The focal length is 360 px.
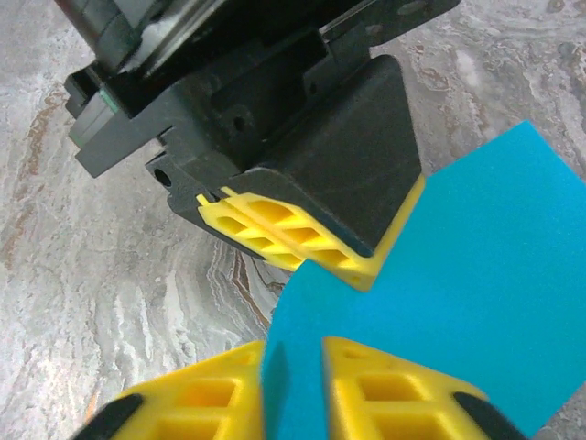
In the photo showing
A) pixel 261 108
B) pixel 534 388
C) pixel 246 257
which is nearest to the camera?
pixel 261 108

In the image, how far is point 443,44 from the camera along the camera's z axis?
0.240 metres

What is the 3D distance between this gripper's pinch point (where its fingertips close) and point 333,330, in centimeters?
1.6

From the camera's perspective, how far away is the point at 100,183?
191 mm

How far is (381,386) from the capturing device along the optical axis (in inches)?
2.83

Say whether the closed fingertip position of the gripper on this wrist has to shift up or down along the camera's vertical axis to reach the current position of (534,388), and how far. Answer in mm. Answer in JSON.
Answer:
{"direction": "down", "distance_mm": 27}

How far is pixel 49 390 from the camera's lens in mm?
145

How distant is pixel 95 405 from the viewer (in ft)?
0.466

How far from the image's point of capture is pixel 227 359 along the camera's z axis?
78 millimetres

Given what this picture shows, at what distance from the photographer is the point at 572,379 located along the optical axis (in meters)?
0.136

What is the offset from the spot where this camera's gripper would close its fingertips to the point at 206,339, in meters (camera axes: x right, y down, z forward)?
(-0.039, 0.016, 0.060)

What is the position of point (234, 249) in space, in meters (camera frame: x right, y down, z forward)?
(-0.029, 0.014, 0.172)

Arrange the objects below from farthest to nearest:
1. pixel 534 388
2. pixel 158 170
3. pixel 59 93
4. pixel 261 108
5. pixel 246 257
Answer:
pixel 59 93 > pixel 246 257 > pixel 534 388 > pixel 158 170 > pixel 261 108

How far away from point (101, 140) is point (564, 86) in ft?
0.853

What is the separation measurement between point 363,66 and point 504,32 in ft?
0.697

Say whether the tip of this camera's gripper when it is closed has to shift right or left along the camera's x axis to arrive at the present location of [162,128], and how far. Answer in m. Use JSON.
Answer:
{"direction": "left", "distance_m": 0.028}

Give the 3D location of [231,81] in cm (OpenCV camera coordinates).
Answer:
(-1.2, -2.6, 6.8)

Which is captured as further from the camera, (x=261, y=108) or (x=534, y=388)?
(x=534, y=388)

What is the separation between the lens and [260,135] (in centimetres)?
7.4

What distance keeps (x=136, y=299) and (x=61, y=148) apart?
10.7 centimetres

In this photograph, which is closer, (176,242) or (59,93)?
(176,242)

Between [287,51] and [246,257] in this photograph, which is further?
[246,257]

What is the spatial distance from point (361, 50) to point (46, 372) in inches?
6.78

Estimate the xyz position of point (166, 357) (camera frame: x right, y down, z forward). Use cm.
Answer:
(-5.4, 5.8, 15.0)

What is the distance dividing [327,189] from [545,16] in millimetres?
281

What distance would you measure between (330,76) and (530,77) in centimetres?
20.4

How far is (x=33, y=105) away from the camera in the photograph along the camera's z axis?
0.721 feet
